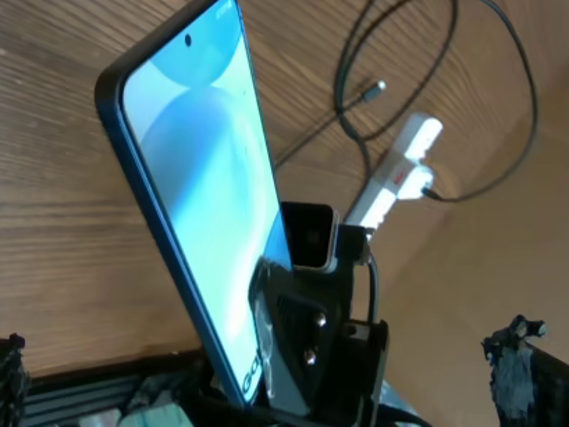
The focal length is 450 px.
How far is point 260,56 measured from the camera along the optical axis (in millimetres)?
361

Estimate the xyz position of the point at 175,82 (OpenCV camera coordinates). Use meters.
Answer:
(-0.030, -0.036, 0.123)

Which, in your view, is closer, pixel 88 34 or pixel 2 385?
pixel 2 385

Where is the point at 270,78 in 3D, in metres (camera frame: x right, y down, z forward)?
(-0.012, -0.115, 0.384)

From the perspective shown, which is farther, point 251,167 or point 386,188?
point 386,188

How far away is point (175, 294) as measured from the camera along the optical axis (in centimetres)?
48.2

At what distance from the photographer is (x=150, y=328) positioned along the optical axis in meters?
0.49

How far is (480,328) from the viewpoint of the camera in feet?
3.06

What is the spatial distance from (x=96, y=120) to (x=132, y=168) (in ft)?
0.68

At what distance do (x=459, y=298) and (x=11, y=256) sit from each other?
2.831 ft

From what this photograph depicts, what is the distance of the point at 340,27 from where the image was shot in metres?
0.41

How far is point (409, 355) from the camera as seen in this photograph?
99.6cm

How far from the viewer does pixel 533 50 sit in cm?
74.6

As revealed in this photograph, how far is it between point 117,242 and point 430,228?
74.0 centimetres

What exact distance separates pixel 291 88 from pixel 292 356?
0.872 ft

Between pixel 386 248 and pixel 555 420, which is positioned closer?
pixel 555 420

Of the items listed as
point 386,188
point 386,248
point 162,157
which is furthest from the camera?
point 386,248

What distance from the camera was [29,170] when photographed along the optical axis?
11.12 inches

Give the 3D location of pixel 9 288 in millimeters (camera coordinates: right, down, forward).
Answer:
(-210, 58, 327)

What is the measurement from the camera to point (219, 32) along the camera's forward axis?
5.54 inches

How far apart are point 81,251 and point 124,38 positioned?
0.17m

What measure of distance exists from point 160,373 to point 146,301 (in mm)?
112

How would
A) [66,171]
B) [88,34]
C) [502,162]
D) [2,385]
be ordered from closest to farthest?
[2,385] → [88,34] → [66,171] → [502,162]
